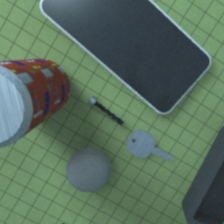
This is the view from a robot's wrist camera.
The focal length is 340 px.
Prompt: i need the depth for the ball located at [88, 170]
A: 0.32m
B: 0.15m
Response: A

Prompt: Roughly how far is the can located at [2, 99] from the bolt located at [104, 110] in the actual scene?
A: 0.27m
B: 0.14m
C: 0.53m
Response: B

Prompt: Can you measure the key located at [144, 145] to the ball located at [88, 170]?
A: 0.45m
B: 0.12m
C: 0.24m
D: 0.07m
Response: D

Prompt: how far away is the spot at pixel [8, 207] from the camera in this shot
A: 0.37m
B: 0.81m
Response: A

